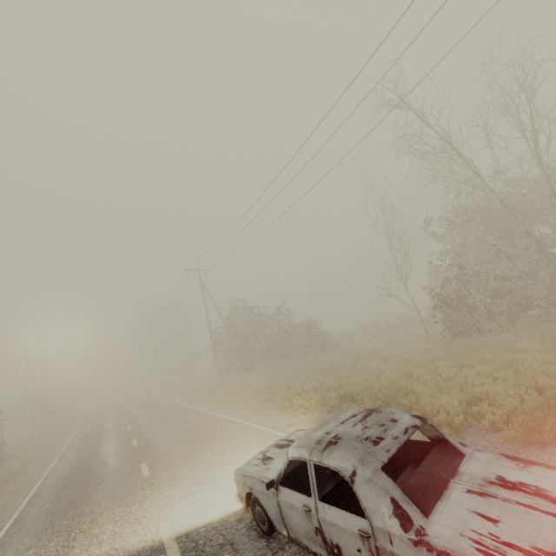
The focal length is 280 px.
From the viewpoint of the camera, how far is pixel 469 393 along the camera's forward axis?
6926 millimetres

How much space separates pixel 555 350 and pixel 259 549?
9395 mm

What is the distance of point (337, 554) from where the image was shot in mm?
3027

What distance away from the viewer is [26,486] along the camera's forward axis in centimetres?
1216

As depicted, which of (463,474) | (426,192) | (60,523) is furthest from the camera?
(426,192)

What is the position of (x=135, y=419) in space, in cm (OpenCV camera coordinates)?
(-1010, 1004, 1977)

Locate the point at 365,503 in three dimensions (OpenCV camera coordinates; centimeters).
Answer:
(86, 223, 275)

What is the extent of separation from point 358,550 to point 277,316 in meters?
22.3

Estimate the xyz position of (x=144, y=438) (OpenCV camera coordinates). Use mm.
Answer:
(-6300, 7572, 13133)

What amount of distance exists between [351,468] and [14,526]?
35.9 feet

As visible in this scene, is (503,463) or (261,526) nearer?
(503,463)

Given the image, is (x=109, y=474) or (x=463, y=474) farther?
(x=109, y=474)

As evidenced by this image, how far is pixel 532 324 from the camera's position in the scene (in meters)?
11.2

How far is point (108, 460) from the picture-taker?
1141cm

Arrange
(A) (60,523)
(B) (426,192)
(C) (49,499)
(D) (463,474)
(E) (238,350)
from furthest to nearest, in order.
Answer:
(B) (426,192) > (E) (238,350) > (C) (49,499) > (A) (60,523) > (D) (463,474)

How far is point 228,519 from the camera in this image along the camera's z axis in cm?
495

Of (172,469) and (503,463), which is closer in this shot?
(503,463)

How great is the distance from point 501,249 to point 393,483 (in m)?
13.8

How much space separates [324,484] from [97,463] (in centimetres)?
1145

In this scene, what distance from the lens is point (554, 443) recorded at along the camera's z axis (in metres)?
4.70

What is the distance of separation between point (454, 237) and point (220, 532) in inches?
628

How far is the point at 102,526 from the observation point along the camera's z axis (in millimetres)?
6117
